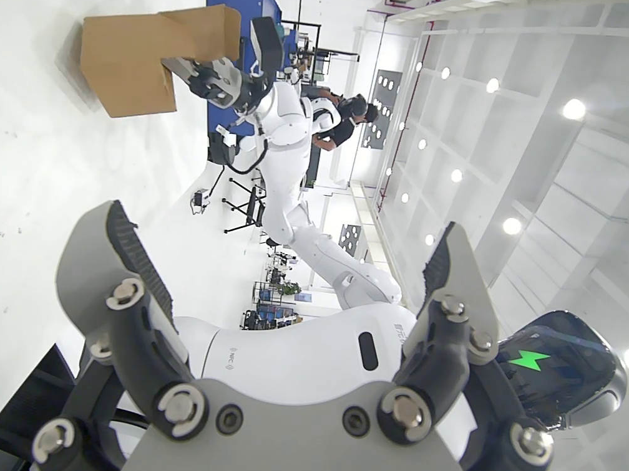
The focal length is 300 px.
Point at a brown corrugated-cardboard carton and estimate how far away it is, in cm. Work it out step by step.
Position in the image: (125, 51)
Endpoints: (157, 14), (166, 112)
Size in the image = sqrt((166 - 157)**2 + (112 - 14)**2) = 98 px
True size ~ 11.3 cm
Depth = focal length * true size / size in the image = 300 * 11.3 / 98 = 34.6 cm
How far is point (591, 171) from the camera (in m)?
3.367
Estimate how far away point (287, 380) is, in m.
0.452
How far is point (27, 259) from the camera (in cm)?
29.3
